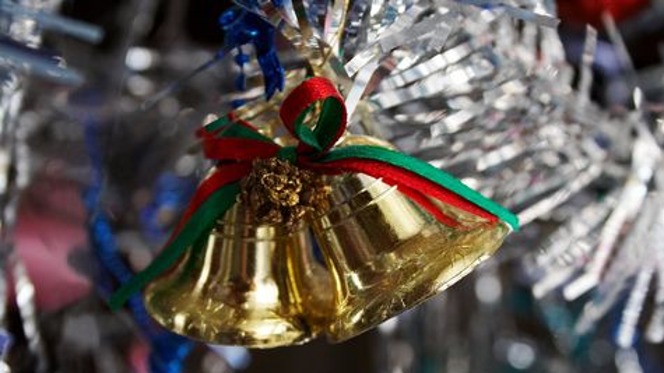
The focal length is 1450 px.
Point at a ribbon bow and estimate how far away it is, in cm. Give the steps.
Position in the image: (309, 158)
Edge pixels: (111, 298), (513, 214)
Size in pixels = sqrt((513 - 111)^2 + (298 - 214)^2) = 411 px
Actual size: about 9.0 cm
Distance = focal length * actual size / size in pixels = 1450 * 9.0 / 411 = 31.8 cm
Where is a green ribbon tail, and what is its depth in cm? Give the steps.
Position in the image: (425, 173)
Edge pixels: (336, 148), (517, 218)
Size in pixels = sqrt((517 - 336)^2 + (218 - 148)^2) = 194 px
Actual size: about 4.2 cm
Distance = focal length * actual size / size in pixels = 1450 * 4.2 / 194 = 31.4 cm
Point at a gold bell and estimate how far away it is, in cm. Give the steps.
Position in the image: (392, 252)
Edge pixels: (326, 260), (508, 232)
Size in pixels = sqrt((508 - 326)^2 + (260 - 232)^2) = 184 px
Actual size: about 4.1 cm
Distance = focal length * actual size / size in pixels = 1450 * 4.1 / 184 = 32.3 cm
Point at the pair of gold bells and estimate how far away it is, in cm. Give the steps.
Position in the image: (319, 268)
Edge pixels: (148, 305), (506, 227)
Size in pixels = sqrt((506 - 148)^2 + (305 - 227)^2) = 366 px
Actual size: about 8.5 cm
Distance = focal length * actual size / size in pixels = 1450 * 8.5 / 366 = 33.7 cm
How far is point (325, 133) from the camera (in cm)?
31.8
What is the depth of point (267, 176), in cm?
31.6
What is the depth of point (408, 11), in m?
0.324
